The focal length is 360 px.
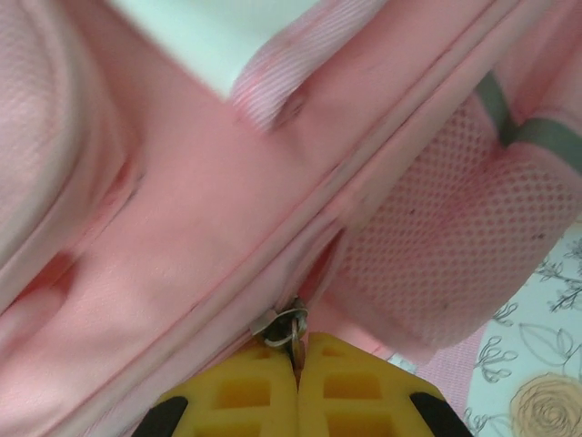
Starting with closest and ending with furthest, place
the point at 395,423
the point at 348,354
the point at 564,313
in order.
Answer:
the point at 395,423 < the point at 348,354 < the point at 564,313

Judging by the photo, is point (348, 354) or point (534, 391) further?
point (534, 391)

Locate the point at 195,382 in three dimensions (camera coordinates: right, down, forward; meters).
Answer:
(-0.019, 0.031, 0.068)

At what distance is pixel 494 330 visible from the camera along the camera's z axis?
0.535 ft

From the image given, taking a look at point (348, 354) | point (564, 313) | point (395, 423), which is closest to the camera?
point (395, 423)

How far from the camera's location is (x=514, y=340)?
16.2 centimetres

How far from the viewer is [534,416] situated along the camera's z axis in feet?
0.534

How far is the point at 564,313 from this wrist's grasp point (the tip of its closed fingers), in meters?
0.139

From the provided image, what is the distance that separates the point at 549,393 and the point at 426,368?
0.056 meters

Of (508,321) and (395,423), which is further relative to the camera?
(508,321)

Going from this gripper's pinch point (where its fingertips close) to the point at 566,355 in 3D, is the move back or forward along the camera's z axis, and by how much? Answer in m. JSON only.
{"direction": "forward", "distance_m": 0.067}

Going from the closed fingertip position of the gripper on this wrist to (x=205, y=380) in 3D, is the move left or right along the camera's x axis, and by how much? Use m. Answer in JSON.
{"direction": "left", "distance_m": 0.018}

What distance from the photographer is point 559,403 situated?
0.162 meters

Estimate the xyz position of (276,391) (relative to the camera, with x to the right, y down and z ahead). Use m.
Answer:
(-0.003, 0.032, 0.065)

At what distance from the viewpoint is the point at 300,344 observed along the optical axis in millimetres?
83

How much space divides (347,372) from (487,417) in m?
0.138

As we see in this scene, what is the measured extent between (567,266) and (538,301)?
20 mm

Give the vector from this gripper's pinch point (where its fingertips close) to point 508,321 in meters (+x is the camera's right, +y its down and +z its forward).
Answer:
(0.098, 0.012, 0.069)

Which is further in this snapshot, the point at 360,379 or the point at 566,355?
the point at 566,355

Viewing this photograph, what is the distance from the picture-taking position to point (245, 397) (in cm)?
7.1

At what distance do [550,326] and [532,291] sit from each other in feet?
0.059

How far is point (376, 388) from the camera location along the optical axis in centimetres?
6.7

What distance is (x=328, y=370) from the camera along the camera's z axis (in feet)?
0.236

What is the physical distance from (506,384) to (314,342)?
132 millimetres

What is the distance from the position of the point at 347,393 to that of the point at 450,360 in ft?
0.382

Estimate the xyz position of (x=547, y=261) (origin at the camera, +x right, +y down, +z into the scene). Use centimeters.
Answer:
(11.6, 2.0, 16.0)

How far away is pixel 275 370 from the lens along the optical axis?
0.072 metres
